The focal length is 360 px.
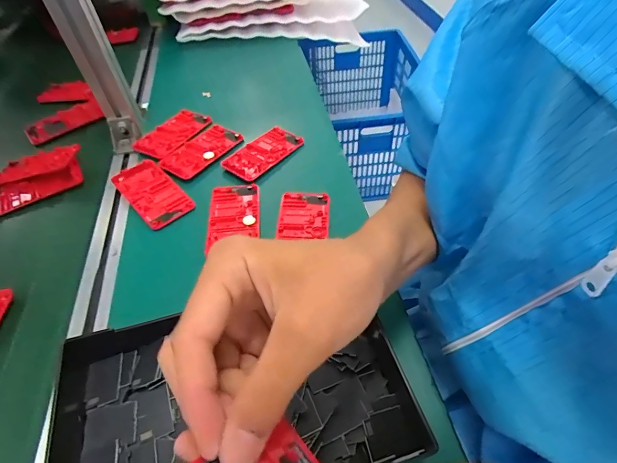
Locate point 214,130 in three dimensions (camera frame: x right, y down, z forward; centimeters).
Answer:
(-14.5, -15.6, 55.4)

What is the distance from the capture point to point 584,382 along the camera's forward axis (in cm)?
22.1

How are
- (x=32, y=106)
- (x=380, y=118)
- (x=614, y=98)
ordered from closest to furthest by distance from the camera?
(x=614, y=98) < (x=32, y=106) < (x=380, y=118)

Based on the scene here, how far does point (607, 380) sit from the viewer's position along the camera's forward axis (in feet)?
0.690

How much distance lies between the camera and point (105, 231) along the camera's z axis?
454 mm

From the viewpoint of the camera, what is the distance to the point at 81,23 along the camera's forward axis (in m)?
0.430

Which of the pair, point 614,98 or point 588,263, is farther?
point 588,263

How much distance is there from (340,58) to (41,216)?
1515mm

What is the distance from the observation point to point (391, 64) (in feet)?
5.573

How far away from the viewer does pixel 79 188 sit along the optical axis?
49.6 centimetres

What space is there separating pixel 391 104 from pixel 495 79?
1604mm

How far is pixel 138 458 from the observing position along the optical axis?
26.6cm

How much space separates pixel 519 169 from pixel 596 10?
0.078m

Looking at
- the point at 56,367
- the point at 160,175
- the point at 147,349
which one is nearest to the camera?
the point at 147,349

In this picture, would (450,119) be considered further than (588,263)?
Yes

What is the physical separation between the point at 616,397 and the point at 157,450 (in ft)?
1.006

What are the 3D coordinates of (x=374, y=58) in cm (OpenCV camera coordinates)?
(31.3, -82.4, 170.1)

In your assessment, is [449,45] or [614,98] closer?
[614,98]

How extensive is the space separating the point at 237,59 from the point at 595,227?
827 mm

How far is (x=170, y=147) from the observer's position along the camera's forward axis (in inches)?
21.02

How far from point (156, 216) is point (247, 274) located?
0.317 meters

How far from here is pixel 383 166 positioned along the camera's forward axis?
1.374 m

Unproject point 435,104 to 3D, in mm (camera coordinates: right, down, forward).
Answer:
(96, -97, 272)
